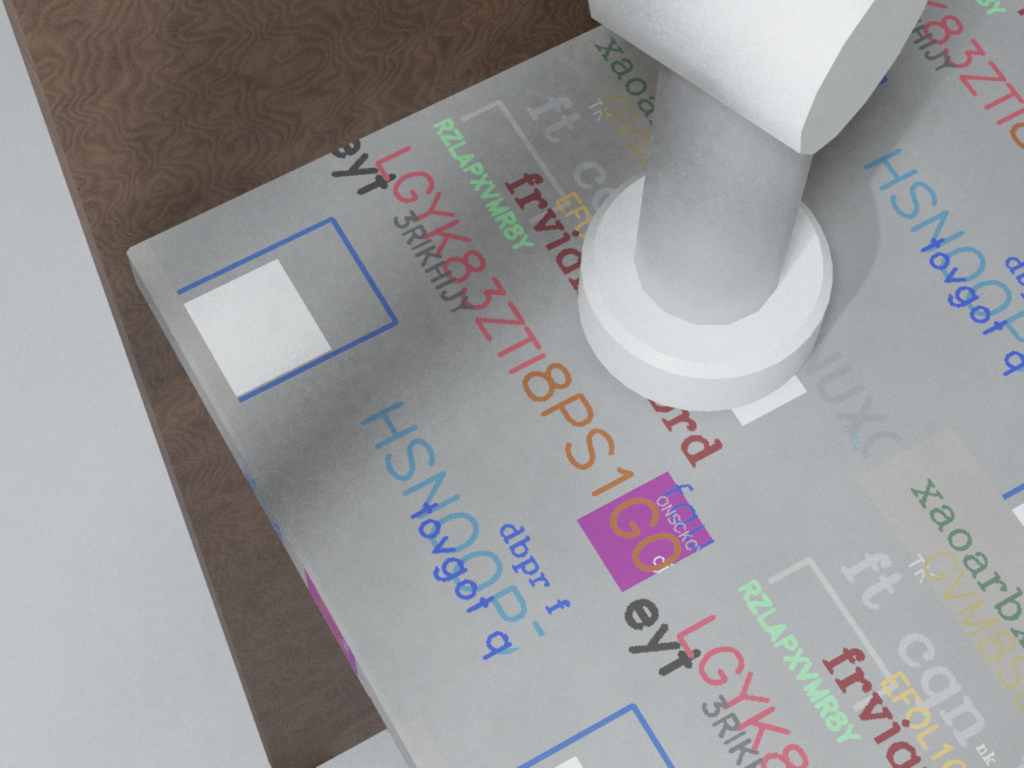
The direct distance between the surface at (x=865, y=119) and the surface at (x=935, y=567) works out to 18.9 cm.
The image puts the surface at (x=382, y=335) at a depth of 76.6 cm.
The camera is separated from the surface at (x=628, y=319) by 73.1 cm.
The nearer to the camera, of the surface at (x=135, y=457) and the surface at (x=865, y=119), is the surface at (x=865, y=119).
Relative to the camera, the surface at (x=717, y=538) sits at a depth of 73.3 cm.
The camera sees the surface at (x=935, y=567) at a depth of 72.9 cm.
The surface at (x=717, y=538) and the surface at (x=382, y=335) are 14.6 cm apart.
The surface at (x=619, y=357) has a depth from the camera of 74.0 cm.
